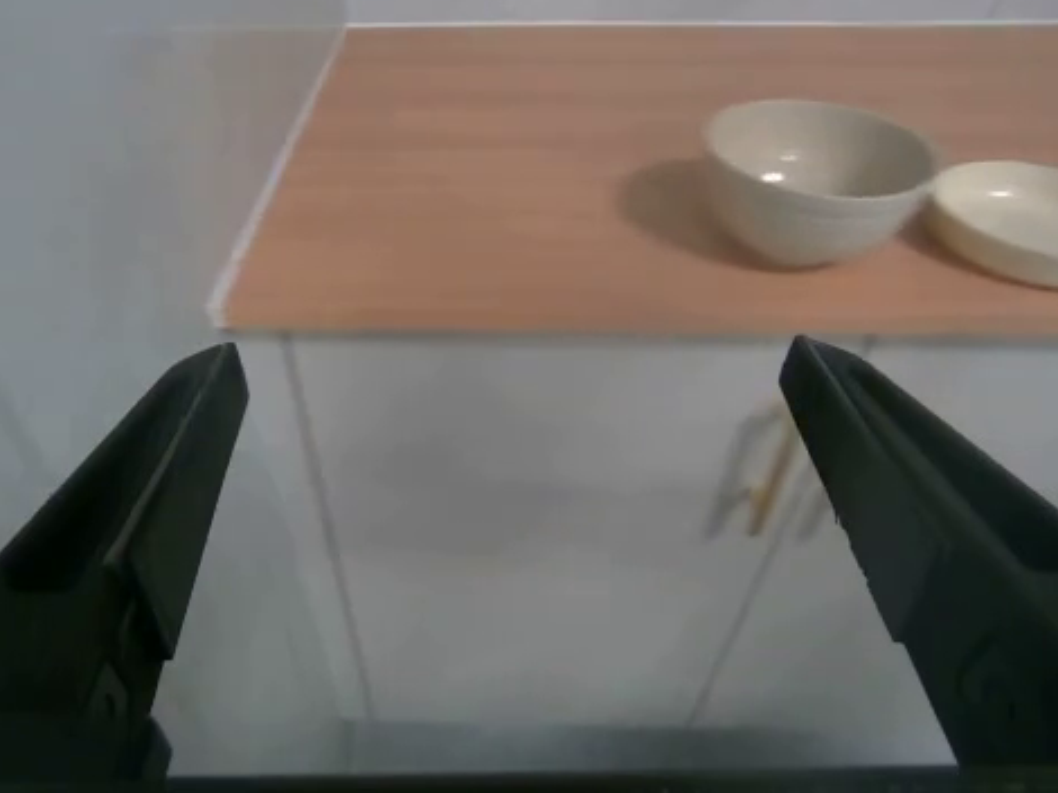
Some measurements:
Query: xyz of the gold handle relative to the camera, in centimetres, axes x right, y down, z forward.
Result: (23.4, 7.9, 57.3)
